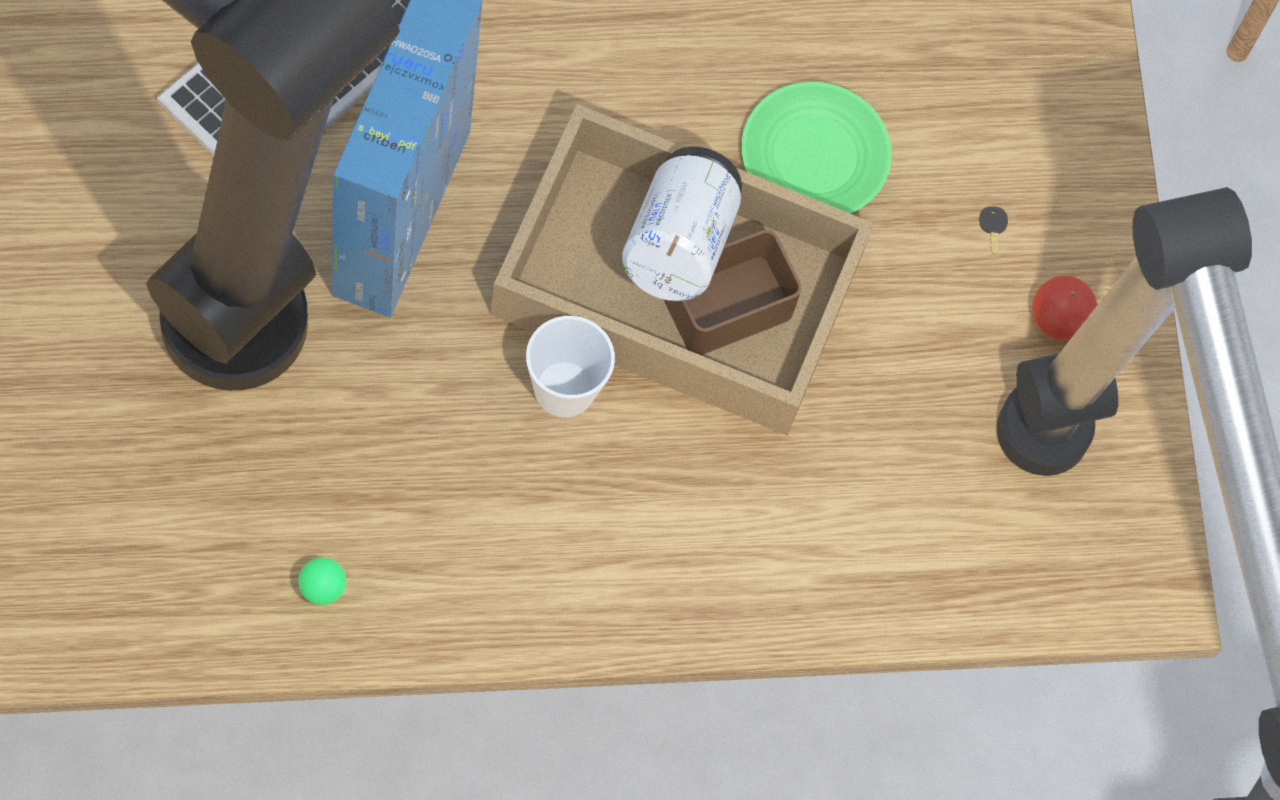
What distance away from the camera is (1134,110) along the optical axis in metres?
3.294

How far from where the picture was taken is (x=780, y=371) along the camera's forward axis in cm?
316.1

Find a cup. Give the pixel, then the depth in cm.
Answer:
[569, 364], 314.3 cm

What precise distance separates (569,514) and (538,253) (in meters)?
0.260

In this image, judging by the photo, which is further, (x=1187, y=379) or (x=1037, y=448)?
(x=1187, y=379)

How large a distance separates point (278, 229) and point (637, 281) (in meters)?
0.411

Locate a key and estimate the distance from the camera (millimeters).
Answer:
[993,224], 3233 millimeters

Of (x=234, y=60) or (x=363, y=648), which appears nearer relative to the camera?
(x=234, y=60)

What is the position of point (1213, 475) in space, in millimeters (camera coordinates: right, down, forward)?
(680, 89, 4003)

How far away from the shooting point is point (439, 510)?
3085mm

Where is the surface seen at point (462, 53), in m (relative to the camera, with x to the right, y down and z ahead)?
(-0.156, -0.305, 2.969)

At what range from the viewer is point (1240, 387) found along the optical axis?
2642mm

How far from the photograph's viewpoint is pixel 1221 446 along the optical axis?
2655 millimetres

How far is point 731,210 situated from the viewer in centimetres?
309.9

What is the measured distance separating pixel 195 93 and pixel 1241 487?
1105 mm

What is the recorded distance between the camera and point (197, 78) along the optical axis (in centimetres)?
320.0

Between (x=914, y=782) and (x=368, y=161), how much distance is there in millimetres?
1254

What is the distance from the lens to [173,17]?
3.240 metres

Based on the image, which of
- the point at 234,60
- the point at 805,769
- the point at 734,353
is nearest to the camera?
the point at 234,60
